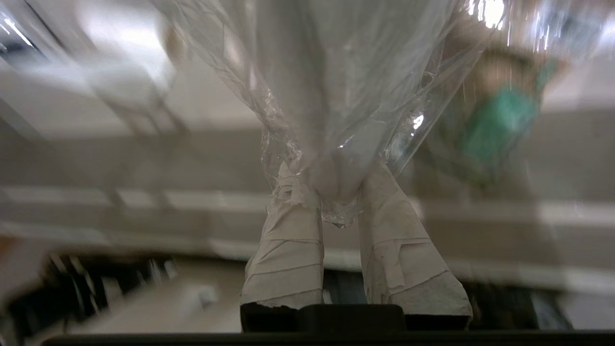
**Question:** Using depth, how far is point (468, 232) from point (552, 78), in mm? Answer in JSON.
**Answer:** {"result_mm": 146}

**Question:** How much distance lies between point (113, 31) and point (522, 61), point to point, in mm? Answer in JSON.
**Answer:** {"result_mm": 407}

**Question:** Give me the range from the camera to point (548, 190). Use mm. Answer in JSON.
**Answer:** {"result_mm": 286}

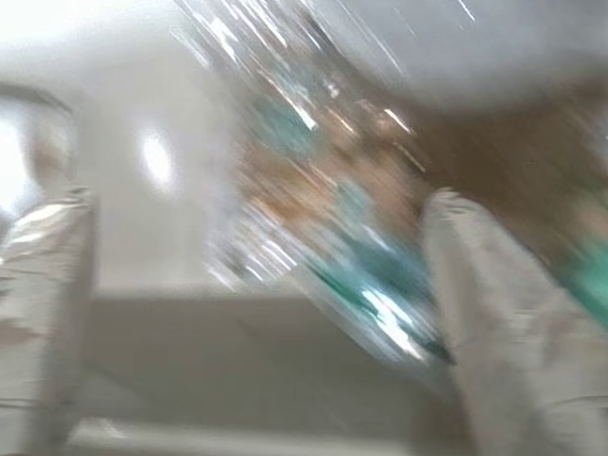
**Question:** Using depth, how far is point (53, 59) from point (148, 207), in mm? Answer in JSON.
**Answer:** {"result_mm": 124}

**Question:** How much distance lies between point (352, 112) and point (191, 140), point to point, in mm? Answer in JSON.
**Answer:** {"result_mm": 139}

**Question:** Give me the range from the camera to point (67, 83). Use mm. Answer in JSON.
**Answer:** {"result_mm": 470}

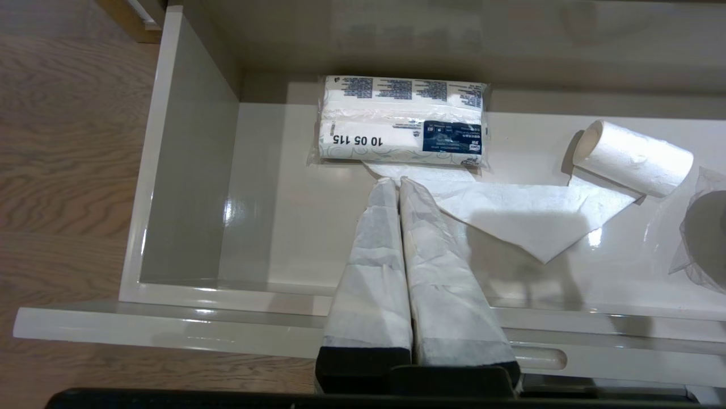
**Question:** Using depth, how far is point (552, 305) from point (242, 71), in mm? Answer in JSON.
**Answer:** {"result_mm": 468}

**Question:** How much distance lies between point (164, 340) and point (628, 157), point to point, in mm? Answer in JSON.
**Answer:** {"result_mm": 470}

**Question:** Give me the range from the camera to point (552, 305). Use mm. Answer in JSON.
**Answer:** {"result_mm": 426}

